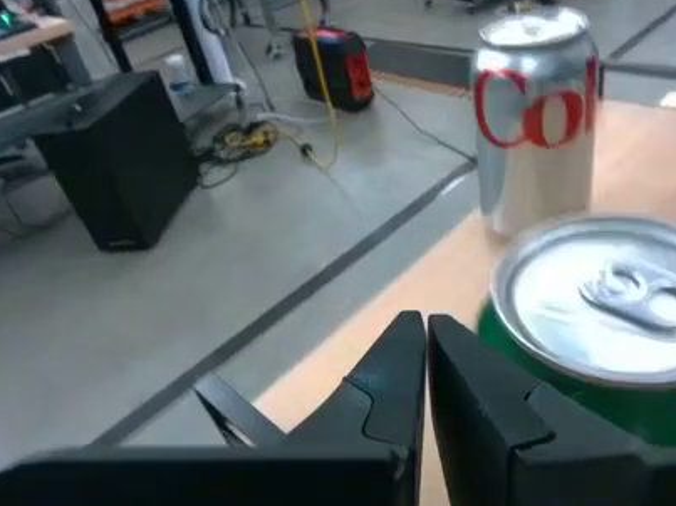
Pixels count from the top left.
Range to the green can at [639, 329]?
0.4 feet.
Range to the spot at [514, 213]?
1.0 feet.
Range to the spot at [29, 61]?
7.4 feet.
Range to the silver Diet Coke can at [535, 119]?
0.9 feet.
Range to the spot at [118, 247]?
7.6 feet.
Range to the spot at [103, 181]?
6.8 feet.
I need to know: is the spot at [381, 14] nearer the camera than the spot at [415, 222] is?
Nope.
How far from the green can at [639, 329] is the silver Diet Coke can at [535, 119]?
0.6 feet.
